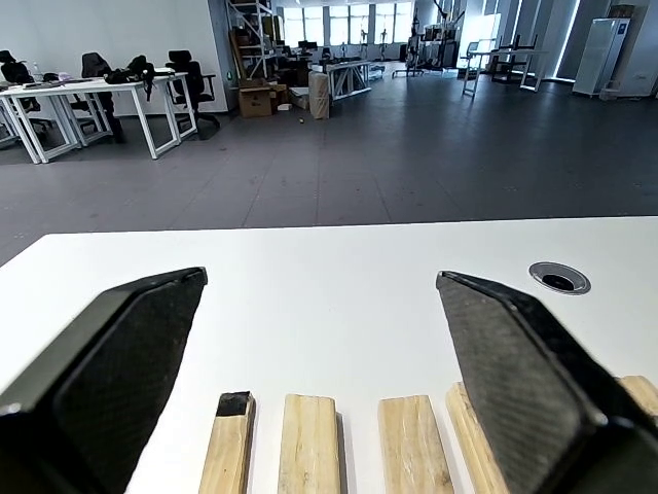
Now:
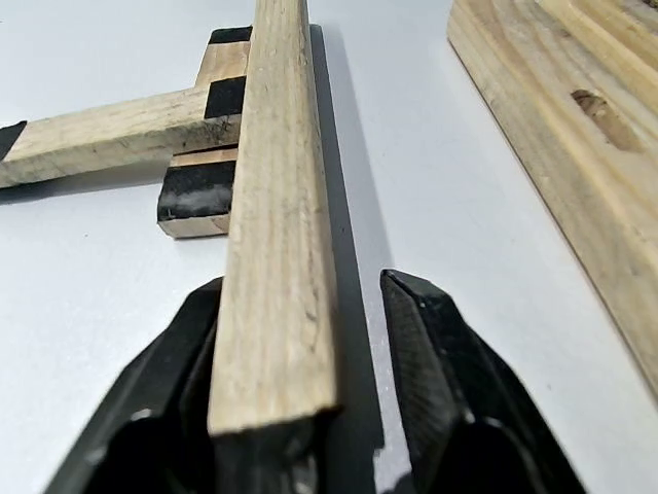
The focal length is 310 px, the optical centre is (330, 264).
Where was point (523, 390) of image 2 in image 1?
on the gripper
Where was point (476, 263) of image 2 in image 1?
out of view
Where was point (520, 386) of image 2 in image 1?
on the gripper
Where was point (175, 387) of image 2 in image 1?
on the gripper
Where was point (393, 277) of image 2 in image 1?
out of view
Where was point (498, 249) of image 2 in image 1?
out of view
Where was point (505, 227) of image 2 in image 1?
out of view
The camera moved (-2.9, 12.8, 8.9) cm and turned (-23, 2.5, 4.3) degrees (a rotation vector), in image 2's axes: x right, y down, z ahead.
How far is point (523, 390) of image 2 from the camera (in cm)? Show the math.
In image 1: it moves with the camera, so can't triangulate
Depth ≈ 5.8 cm
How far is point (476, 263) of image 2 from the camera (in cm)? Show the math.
In image 1: out of view, so can't triangulate
Depth ≈ 10.2 cm
